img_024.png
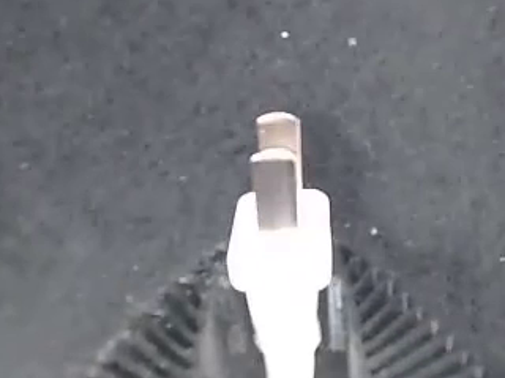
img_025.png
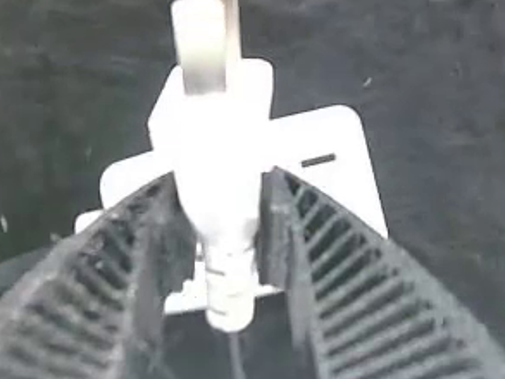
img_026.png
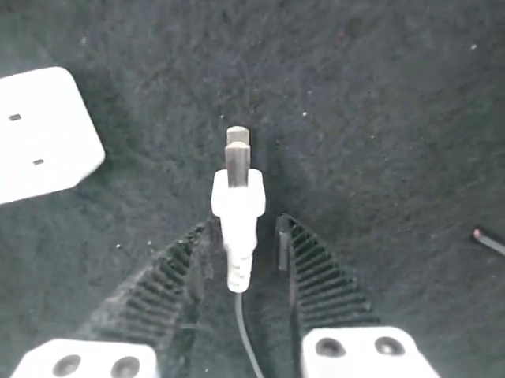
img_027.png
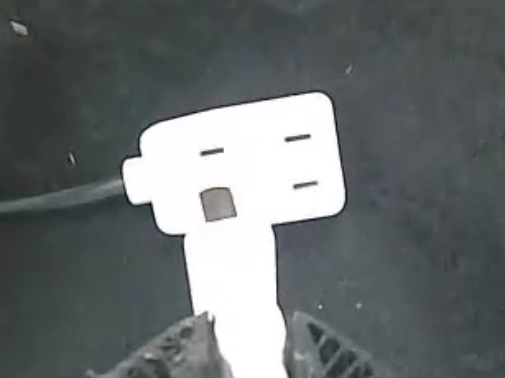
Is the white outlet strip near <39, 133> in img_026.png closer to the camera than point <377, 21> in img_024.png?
Yes
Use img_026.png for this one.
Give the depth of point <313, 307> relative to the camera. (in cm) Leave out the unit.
8.6
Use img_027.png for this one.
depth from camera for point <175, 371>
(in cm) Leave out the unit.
11.2
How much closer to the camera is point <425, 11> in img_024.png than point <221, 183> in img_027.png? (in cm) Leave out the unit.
7.1
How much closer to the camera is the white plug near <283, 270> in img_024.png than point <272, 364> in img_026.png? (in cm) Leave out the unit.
3.9
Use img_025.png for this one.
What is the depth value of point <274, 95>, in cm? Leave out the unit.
16.1
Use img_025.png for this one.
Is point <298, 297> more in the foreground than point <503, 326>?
Yes
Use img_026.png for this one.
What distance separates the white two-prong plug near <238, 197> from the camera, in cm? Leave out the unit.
10.2
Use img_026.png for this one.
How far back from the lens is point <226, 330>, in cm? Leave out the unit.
14.4
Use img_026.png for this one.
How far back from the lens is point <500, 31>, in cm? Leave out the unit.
9.6
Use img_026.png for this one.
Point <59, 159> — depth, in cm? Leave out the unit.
9.7
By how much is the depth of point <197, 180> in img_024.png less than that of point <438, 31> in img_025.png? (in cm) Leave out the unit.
3.6
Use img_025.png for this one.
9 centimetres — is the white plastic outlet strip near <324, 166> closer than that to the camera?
No
